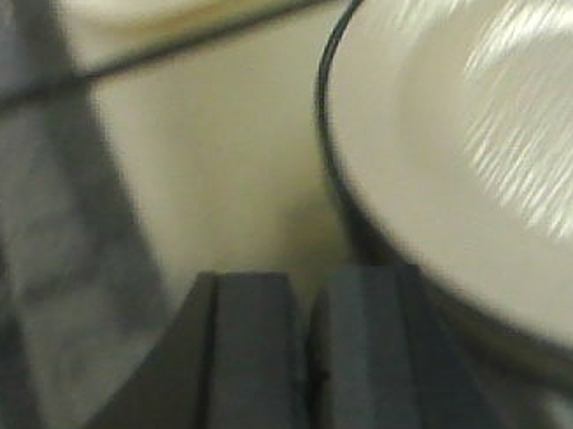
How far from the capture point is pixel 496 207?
299 millimetres

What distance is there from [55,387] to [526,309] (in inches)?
7.15

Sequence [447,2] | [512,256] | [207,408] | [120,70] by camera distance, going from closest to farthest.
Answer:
[207,408]
[512,256]
[447,2]
[120,70]

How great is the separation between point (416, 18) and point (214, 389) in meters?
0.274

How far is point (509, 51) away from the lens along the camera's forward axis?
0.343m

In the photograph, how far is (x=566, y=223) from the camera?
29.5cm

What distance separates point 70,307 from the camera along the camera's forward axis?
1.175 ft

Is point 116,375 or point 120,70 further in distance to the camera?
point 120,70

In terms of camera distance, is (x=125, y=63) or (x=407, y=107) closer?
(x=407, y=107)

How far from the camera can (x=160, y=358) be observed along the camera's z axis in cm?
9.8

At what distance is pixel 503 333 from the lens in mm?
255

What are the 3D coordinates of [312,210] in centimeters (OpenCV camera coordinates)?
(1.1, -0.2, 37.2)

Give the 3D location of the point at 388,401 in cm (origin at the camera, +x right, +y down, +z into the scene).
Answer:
(1.0, 1.9, 9.0)

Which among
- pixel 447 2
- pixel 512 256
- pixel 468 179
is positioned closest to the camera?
pixel 512 256

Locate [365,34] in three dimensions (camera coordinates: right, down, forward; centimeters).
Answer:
(3.1, -7.1, 33.3)

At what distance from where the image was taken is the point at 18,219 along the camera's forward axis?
0.388 m

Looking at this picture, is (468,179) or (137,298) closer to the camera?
(468,179)

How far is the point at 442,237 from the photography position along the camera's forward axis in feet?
0.902

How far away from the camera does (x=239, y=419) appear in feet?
0.293

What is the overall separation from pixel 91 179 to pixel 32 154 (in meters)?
0.036

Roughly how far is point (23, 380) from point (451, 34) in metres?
0.215

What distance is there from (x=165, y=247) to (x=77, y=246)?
3.9cm

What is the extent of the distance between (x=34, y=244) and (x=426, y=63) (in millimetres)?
185
